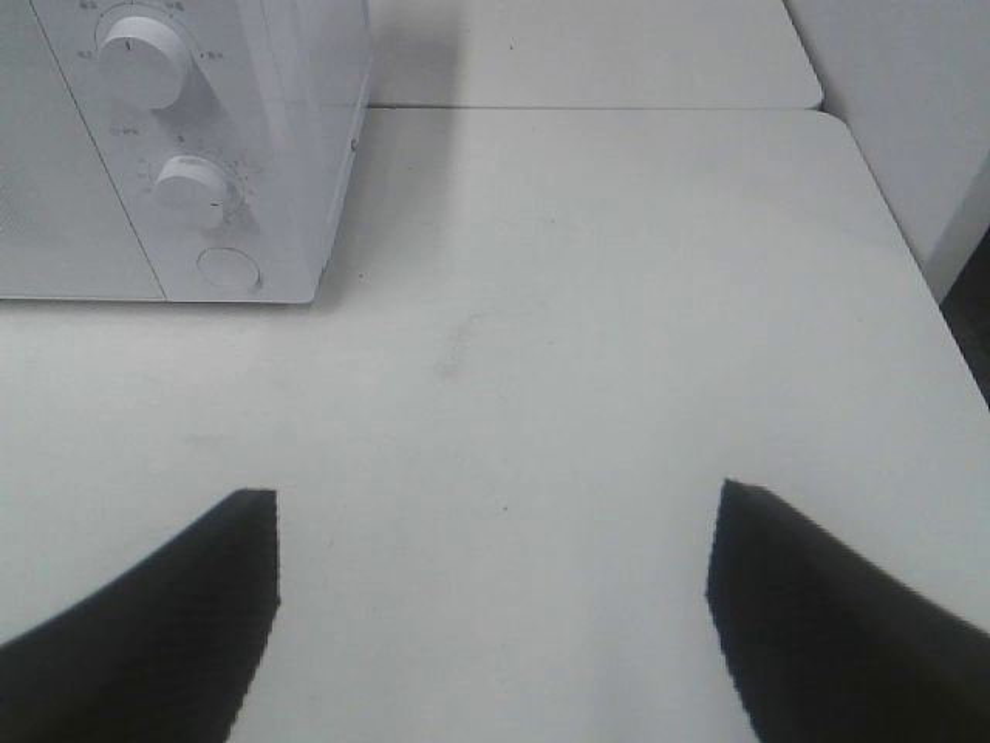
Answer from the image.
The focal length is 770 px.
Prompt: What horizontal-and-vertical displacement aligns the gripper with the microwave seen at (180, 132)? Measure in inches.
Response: 6.0 inches to the left and 1.2 inches up

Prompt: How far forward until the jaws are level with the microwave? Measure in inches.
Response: 12.1 inches

